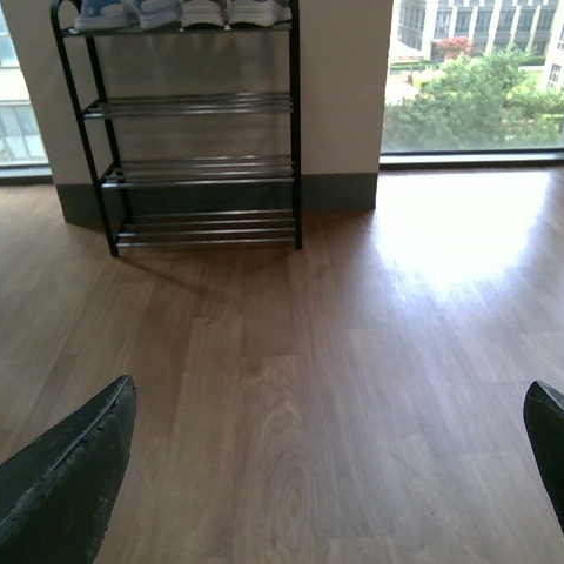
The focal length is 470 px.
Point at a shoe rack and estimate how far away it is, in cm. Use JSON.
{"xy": [275, 226], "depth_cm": 130.0}
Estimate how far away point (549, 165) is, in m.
1.656
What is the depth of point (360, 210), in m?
1.392
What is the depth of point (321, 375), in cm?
82.5
